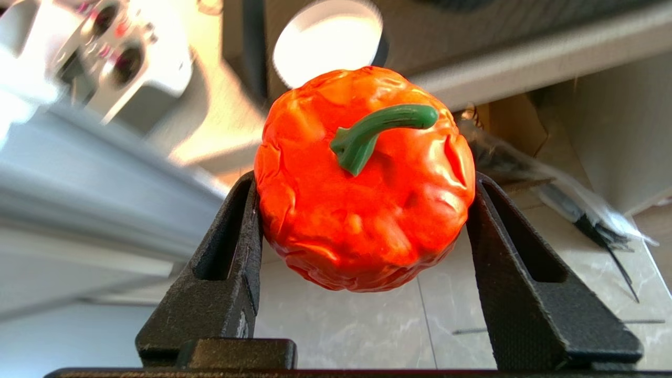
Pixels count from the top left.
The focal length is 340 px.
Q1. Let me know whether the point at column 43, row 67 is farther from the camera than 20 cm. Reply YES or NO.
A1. YES

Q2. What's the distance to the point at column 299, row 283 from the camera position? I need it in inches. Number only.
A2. 45.6

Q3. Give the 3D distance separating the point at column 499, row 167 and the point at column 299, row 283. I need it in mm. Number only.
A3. 726

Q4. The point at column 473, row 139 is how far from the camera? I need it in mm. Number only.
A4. 841

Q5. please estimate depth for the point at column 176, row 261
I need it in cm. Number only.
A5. 31.2

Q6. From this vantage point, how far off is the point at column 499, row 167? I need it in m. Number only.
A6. 0.864

